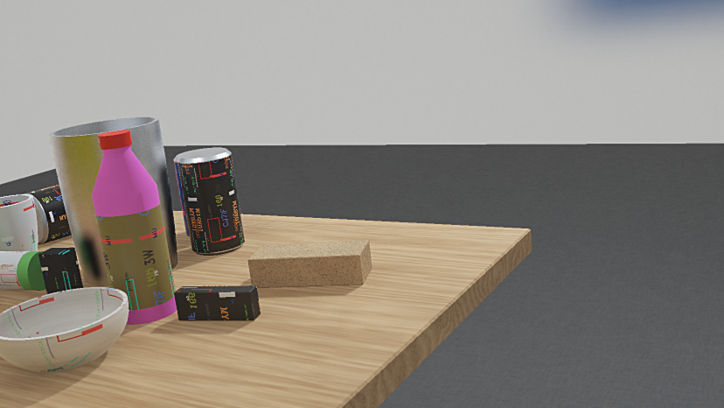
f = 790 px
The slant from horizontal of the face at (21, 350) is 80 deg.
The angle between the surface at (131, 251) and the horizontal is 90 deg.
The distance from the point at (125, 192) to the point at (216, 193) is 210 mm.
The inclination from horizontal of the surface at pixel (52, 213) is 76 deg.
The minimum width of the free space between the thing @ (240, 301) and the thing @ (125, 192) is 16 mm.
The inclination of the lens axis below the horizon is 14 deg.
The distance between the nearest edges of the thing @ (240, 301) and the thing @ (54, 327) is 47 mm.
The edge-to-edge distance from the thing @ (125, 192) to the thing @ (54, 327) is 15 mm.
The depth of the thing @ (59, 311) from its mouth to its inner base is 40 mm.
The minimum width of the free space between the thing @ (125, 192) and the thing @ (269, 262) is 78 mm.
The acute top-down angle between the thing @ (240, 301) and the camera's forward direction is 73 deg.
